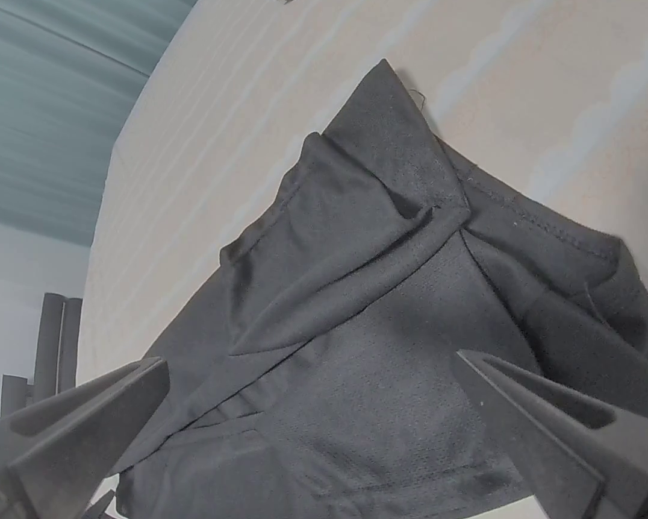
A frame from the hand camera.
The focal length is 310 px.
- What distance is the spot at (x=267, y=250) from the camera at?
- 24.3 cm
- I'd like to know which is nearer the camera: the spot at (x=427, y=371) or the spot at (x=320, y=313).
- the spot at (x=427, y=371)
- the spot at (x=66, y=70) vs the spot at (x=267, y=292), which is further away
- the spot at (x=66, y=70)
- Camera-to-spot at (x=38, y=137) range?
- 135.8 cm
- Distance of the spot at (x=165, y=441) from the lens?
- 30.0 cm
